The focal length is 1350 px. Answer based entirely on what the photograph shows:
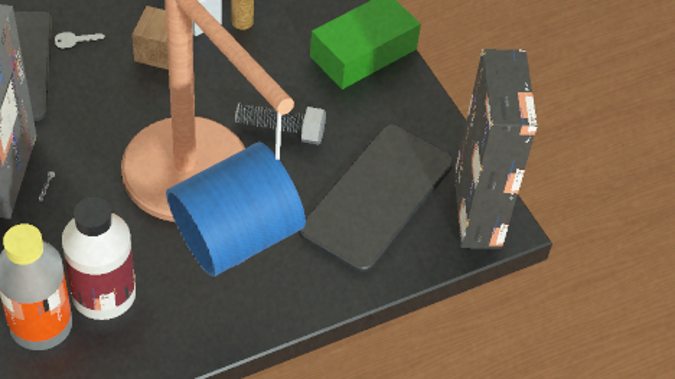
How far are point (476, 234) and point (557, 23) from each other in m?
1.37

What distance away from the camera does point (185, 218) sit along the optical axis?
3.465ft

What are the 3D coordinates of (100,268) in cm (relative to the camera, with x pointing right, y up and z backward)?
(-19.4, -6.5, -109.0)

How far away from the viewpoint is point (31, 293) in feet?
3.48

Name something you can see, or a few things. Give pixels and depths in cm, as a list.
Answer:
- block [364,39]: 131.9 cm
- box [493,147]: 110.6 cm
- bottle [33,288]: 106.0 cm
- mug [235,208]: 99.6 cm

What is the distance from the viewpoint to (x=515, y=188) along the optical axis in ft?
3.78

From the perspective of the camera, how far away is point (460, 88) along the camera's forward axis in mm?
2396

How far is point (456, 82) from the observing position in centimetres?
240.3

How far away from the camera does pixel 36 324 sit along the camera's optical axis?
109.8 cm

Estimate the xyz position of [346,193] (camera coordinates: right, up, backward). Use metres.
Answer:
(0.009, -0.004, -1.241)

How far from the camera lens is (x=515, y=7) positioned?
2.52m

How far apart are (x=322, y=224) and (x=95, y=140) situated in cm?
23.5

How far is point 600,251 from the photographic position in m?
2.21
